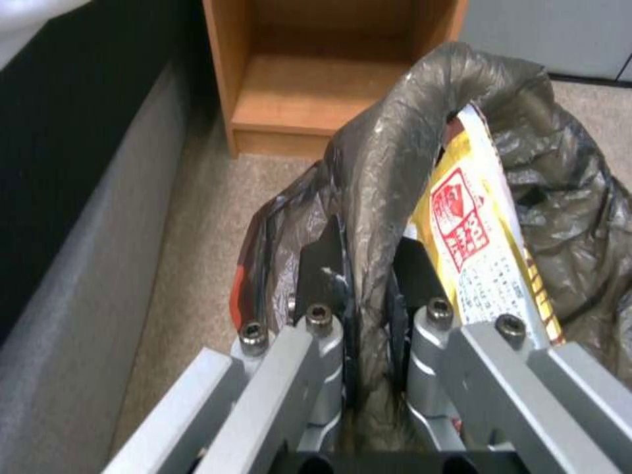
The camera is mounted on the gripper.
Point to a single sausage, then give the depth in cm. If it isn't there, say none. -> none
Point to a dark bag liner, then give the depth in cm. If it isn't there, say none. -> (388, 151), 12.9 centimeters
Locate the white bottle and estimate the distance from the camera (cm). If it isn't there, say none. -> none
